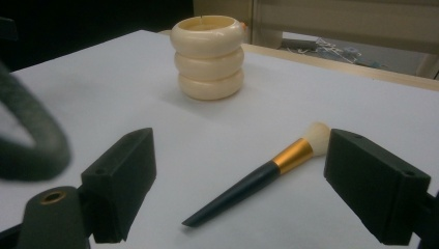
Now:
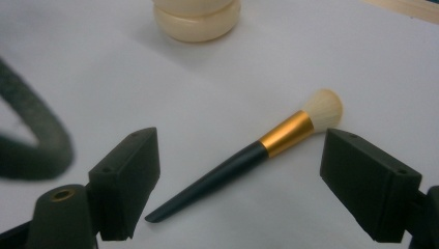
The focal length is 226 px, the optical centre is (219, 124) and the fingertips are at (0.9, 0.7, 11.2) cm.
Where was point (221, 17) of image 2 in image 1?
[230, 81]
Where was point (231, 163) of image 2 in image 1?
[251, 178]
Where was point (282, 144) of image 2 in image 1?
[289, 163]
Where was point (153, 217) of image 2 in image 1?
[189, 220]
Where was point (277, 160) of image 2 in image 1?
[287, 177]
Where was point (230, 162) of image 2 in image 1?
[250, 177]
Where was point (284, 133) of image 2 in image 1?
[290, 154]
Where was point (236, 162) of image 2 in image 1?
[255, 177]
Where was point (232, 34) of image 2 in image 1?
[239, 94]
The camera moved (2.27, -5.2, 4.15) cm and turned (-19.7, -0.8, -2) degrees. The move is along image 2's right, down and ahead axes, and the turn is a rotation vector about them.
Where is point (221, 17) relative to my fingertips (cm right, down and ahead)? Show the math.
Same point in image 1: (230, 81)
Lens distortion: small
Without the rotation = (230, 81) rotated by (19.7, 0.8, 2) degrees = (238, -8)
Parallax in y = -8 - 17 = -25 px
Pixels from centre = -8 - 124 = -132 px
Depth = (focal length · move down - pixels from centre · move ahead) / parallax = (226 · (-5.2) - (-132) · 4.15) / (-25) = (-1175.2 - (-547.8)) / (-25) = -627.4 / (-25) = 25.1 cm
Right of the camera = (x - centre x) · depth / focal length = (221 - 219) · 25.1 / 226 = 0.2 cm
Down from the camera = (y - centre y) · depth / focal length = (17 - 124) · 25.1 / 226 = -11.9 cm
From the fingertips = (right, down, depth) - fingertips = (0.2, -11.9, 25.1) - (0.9, 0.7, 11.2) = (-0.7, -12.6, 13.9) cm
Between the fingers? no
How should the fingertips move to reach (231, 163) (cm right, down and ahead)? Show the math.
Same point in image 1: (251, 178)
Lens distortion: small
Without the rotation = (251, 178) rotated by (19.7, 0.8, 2) degrees = (253, 100)
Parallax in y = 100 - 163 = -63 px
Pixels from centre = 100 - 124 = -24 px
Depth = (focal length · move down - pixels from centre · move ahead) / parallax = (226 · (-5.2) - (-24) · 4.15) / (-63) = (-1175.2 - (-99.6)) / (-63) = -1075.6 / (-63) = 17.1 cm
Right of the camera = (x - centre x) · depth / focal length = (231 - 219) · 17.1 / 226 = 0.9 cm
Down from the camera = (y - centre y) · depth / focal length = (163 - 124) · 17.1 / 226 = 3.0 cm
From the fingertips = (right, down, depth) - fingertips = (0.9, 3.0, 17.1) - (0.9, 0.7, 11.2) = (0.0, 2.3, 5.9) cm
Between the fingers? no
